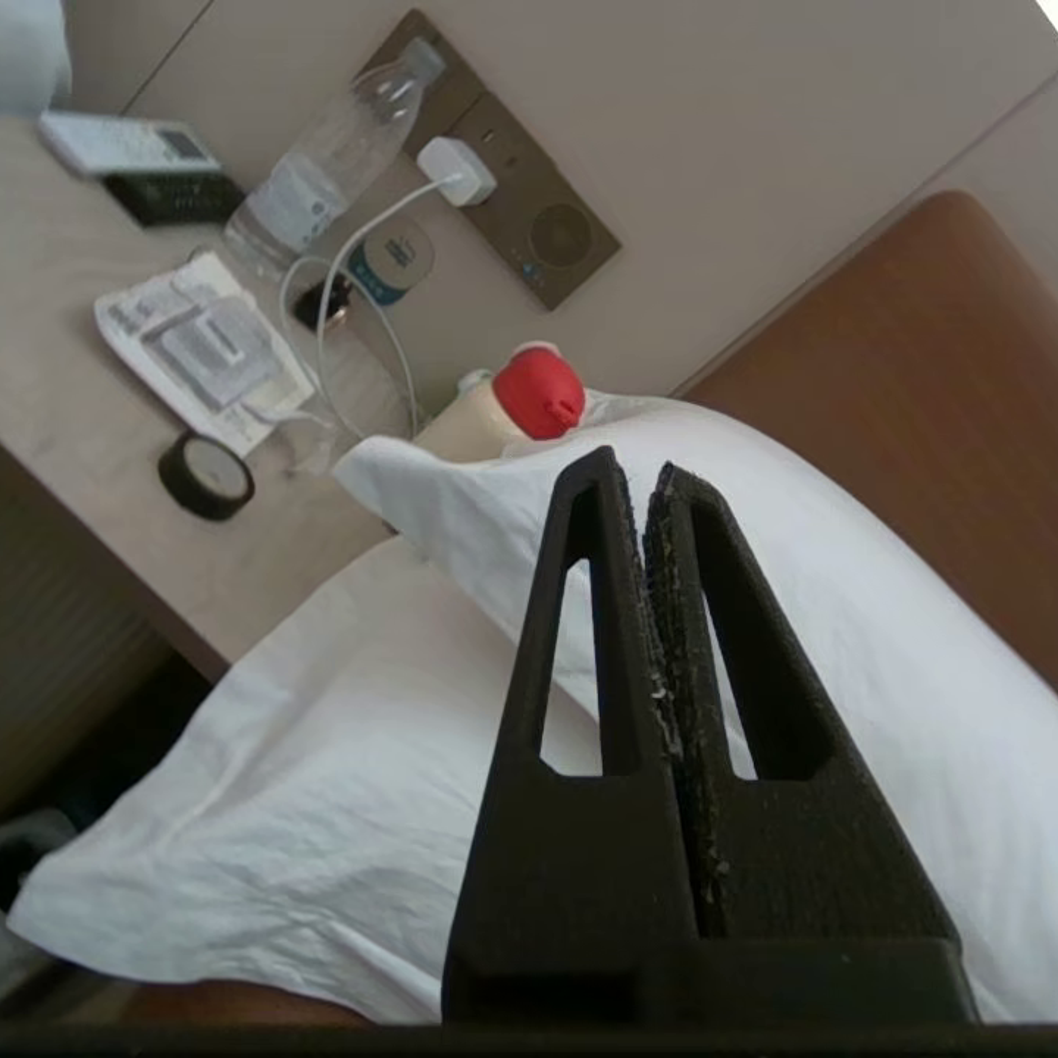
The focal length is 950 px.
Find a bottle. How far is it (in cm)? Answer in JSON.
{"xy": [351, 141], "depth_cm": 82.9}
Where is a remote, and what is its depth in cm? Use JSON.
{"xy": [162, 196], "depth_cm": 79.3}
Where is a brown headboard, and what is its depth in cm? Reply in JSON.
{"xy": [926, 379], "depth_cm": 85.3}
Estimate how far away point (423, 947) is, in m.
0.478
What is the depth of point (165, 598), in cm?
52.1
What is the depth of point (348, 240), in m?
0.895
